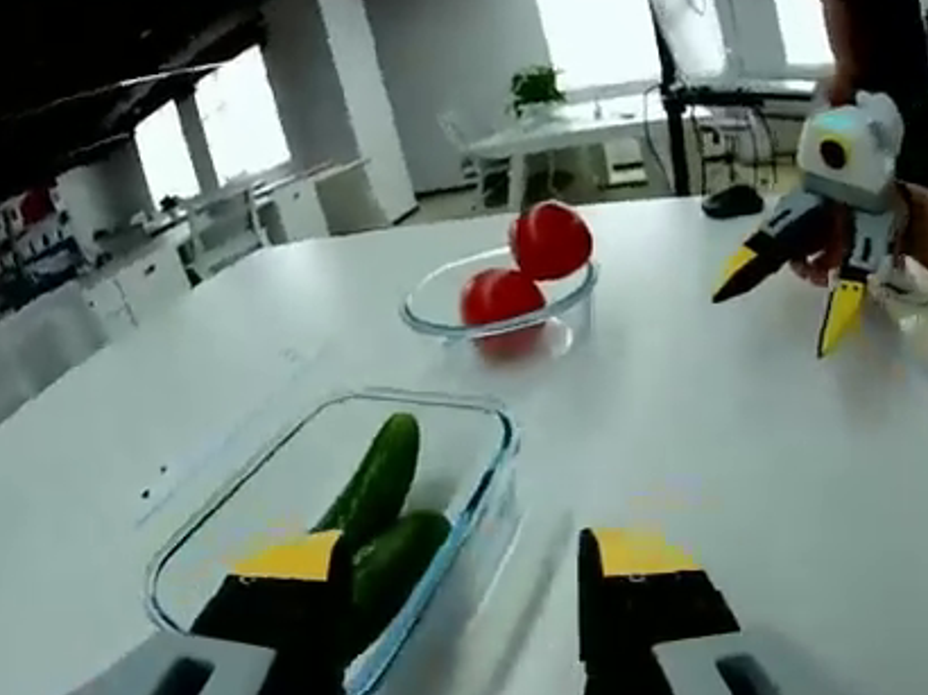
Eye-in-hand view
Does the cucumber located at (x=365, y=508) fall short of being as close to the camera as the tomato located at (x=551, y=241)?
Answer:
no
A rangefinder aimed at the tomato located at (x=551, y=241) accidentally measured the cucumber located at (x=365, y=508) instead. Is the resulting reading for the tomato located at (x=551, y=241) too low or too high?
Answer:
too low
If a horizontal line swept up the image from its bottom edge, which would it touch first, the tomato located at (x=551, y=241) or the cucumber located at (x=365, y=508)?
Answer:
the cucumber
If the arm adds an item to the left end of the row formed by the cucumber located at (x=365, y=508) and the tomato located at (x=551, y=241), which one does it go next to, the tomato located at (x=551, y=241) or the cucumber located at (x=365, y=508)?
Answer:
the cucumber
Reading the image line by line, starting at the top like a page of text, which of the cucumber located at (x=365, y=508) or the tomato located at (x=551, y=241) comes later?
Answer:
the cucumber
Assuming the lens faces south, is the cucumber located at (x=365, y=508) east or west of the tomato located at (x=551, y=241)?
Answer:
east
